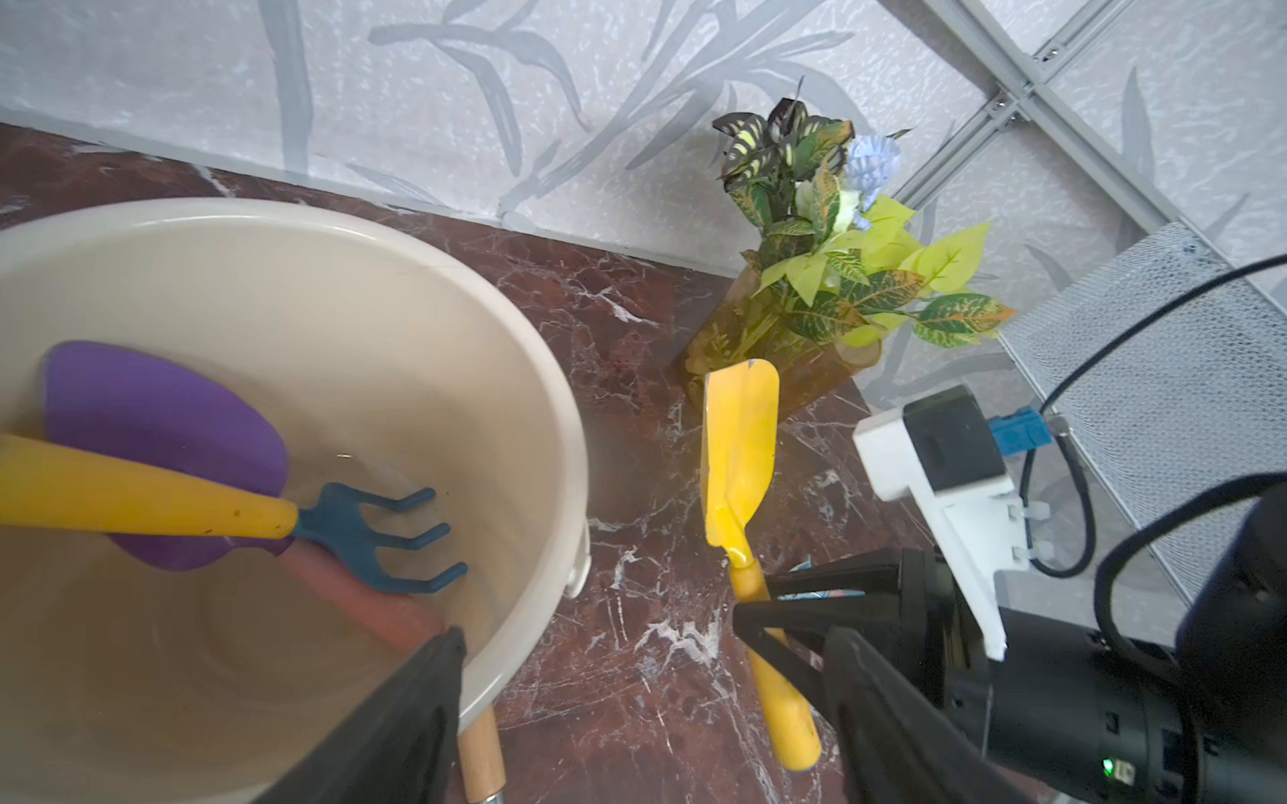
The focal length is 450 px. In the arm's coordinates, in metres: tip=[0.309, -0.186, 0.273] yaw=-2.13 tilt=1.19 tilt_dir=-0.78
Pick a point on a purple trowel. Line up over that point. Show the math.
Purple trowel: pixel (127, 406)
Going straight down, the gripper lands at: (434, 734)
Gap right in the picture ~ -0.160 m
Gap up in the picture ~ 0.090 m
Picture right, in the arm's axes = (cos(yaw), sin(yaw)) = (cos(-2.13), sin(-2.13)) = (-0.531, -0.848)
Picture up, in the arm's axes = (-sin(yaw), cos(yaw)) = (0.848, -0.531)
Move = gap right * picture right + gap up * picture up = -0.160 * (-0.531, -0.848) + 0.090 * (0.848, -0.531) = (0.161, 0.088) m
Goal = tip + move = (0.309, -0.186) + (0.161, 0.088) = (0.470, -0.098) m
Distance to move = sqrt(0.161**2 + 0.088**2) = 0.183 m
Already lined up (within 0.02 m)? 0.183 >= 0.02, so no
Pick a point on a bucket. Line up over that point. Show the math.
Bucket: pixel (176, 682)
Going straight down, the gripper lands at: (434, 734)
Gap right in the picture ~ -0.129 m
Gap up in the picture ~ 0.016 m
Picture right, in the arm's axes = (cos(yaw), sin(yaw)) = (cos(-2.13), sin(-2.13)) = (-0.531, -0.848)
Picture up, in the arm's axes = (-sin(yaw), cos(yaw)) = (0.848, -0.531)
Move = gap right * picture right + gap up * picture up = -0.129 * (-0.531, -0.848) + 0.016 * (0.848, -0.531) = (0.082, 0.101) m
Goal = tip + move = (0.309, -0.186) + (0.082, 0.101) = (0.391, -0.085) m
Distance to move = sqrt(0.082**2 + 0.101**2) = 0.130 m
Already lined up (within 0.02 m)? 0.130 >= 0.02, so no
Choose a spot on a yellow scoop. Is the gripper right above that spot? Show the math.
Yellow scoop: pixel (739, 414)
Going straight down, the gripper lands at: (434, 734)
Gap right in the picture ~ 0.086 m
Gap up in the picture ~ 0.120 m
Picture right, in the arm's axes = (cos(yaw), sin(yaw)) = (cos(-2.13), sin(-2.13)) = (-0.531, -0.848)
Picture up, in the arm's axes = (-sin(yaw), cos(yaw)) = (0.848, -0.531)
Move = gap right * picture right + gap up * picture up = 0.086 * (-0.531, -0.848) + 0.120 * (0.848, -0.531) = (0.056, -0.137) m
Goal = tip + move = (0.309, -0.186) + (0.056, -0.137) = (0.365, -0.323) m
Distance to move = sqrt(0.056**2 + (-0.137)**2) = 0.148 m
Lined up (within 0.02 m)? 0.148 >= 0.02, so no
